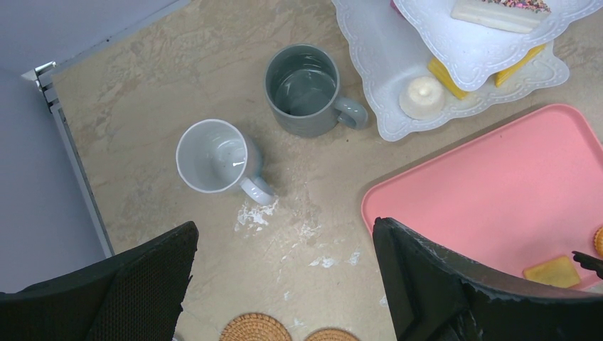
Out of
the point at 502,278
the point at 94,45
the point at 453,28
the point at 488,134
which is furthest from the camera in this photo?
the point at 94,45

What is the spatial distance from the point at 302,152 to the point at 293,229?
0.109m

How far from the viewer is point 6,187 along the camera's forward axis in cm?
40.1

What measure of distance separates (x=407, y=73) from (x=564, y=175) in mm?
241

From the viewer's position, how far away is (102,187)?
462 millimetres

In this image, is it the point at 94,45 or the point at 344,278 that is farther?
the point at 94,45

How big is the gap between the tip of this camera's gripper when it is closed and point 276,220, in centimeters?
28.5

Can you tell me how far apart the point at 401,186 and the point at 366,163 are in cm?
5.6

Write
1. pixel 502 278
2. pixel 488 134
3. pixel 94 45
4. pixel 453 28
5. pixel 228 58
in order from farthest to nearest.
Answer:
pixel 94 45, pixel 228 58, pixel 488 134, pixel 453 28, pixel 502 278

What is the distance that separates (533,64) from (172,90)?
0.503 meters

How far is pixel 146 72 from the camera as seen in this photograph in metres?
0.468

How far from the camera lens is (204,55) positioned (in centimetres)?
45.9

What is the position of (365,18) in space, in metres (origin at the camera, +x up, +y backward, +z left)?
(0.218, -0.428, -0.084)

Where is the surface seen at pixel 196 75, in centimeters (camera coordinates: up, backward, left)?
(14.7, -45.8, 16.5)

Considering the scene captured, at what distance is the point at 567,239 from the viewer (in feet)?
1.256

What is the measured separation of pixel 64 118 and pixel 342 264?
1.620 feet

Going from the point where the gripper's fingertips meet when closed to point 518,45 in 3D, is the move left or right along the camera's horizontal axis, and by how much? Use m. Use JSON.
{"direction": "right", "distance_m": 0.199}

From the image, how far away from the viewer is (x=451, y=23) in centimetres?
28.7

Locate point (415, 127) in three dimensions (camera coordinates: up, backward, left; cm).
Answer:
(6.0, -39.8, -14.3)

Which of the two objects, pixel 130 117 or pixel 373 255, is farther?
pixel 130 117

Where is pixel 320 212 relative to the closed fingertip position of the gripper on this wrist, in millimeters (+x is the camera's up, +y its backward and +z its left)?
(-28, -274, -27)

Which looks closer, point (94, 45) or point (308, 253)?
point (308, 253)

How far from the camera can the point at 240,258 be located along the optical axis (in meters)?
0.430

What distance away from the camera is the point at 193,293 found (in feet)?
1.423

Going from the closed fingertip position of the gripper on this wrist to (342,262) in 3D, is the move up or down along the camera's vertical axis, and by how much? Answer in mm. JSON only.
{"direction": "down", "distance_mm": 96}

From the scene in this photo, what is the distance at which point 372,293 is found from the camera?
16.00 inches

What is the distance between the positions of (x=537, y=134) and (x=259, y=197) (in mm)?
367
